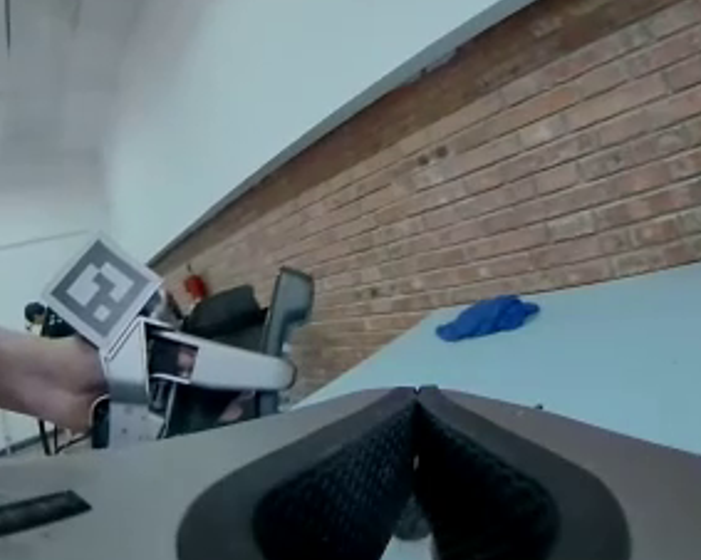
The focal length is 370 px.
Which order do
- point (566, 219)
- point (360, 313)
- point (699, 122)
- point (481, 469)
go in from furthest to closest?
point (360, 313) > point (566, 219) > point (699, 122) > point (481, 469)

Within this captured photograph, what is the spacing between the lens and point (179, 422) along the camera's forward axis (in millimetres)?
293

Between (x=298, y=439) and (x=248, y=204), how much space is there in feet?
6.005

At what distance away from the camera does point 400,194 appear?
110.6 cm

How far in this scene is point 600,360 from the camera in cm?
47.7

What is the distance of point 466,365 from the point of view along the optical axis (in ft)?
2.234

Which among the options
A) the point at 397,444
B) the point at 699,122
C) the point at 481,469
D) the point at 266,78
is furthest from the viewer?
the point at 266,78

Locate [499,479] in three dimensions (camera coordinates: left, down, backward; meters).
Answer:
(-0.031, 0.045, -0.077)

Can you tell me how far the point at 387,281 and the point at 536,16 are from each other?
0.912 meters

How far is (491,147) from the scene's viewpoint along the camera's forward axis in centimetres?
84.0

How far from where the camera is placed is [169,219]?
7.658ft

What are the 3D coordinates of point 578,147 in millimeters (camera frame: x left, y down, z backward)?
(-497, -278, -685)

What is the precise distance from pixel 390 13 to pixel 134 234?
3096 millimetres

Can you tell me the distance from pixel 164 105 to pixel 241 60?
3.176 feet

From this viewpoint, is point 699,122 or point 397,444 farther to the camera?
point 699,122

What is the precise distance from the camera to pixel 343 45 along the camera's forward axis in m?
0.915

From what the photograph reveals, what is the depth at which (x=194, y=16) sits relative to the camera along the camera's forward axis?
4.969ft

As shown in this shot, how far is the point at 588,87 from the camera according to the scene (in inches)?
24.49

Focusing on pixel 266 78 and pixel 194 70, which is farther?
pixel 194 70

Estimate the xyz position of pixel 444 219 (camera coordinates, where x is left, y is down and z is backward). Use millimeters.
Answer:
(-262, -166, -1017)

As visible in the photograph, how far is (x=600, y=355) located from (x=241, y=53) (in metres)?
1.507

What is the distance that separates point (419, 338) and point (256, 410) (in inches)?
27.09

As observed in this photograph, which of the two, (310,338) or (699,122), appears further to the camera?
(310,338)
